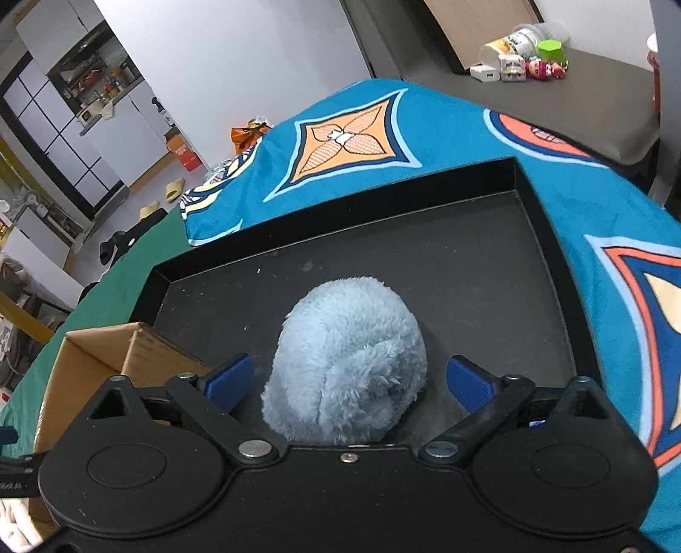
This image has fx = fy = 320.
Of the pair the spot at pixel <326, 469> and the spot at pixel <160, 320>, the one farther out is the spot at pixel <160, 320>.
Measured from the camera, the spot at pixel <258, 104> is 1213 mm away.
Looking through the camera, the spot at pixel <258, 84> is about 1158 mm away.
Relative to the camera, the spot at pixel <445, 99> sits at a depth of 351 mm.
